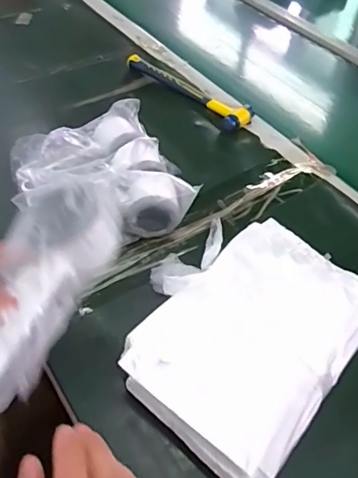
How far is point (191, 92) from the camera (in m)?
0.742
